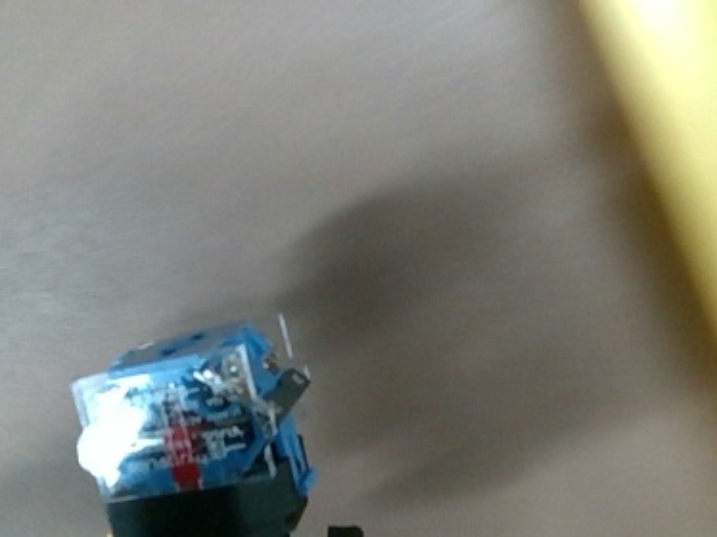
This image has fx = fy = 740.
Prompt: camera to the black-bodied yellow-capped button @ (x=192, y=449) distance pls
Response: 125 mm

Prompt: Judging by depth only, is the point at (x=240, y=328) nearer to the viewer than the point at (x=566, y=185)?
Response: Yes

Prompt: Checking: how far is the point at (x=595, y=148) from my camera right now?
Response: 163 mm

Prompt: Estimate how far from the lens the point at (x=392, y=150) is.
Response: 169 mm

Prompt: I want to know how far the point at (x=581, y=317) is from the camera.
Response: 174 mm

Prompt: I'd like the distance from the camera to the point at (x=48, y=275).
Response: 186 mm

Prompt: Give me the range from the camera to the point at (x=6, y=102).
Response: 175 mm

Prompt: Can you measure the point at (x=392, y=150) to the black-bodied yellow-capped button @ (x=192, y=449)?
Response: 81 mm

